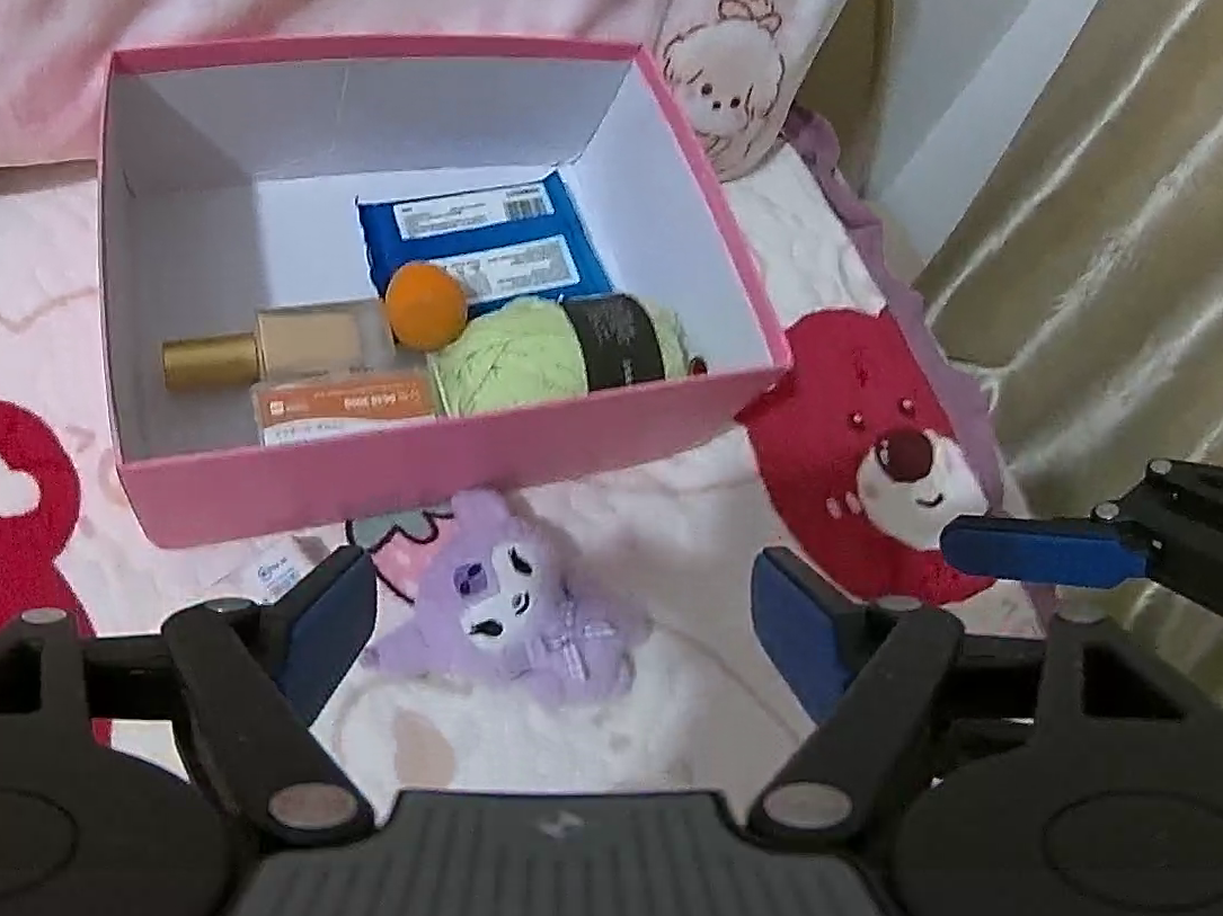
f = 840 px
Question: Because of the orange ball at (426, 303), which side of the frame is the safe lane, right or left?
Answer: Right.

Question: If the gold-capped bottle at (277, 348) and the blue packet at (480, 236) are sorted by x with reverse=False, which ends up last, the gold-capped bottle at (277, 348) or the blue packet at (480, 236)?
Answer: The blue packet.

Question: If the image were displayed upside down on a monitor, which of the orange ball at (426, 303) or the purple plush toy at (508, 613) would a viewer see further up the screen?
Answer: The purple plush toy.

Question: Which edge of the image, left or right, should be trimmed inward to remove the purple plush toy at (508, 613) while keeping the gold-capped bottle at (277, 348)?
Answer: Right.

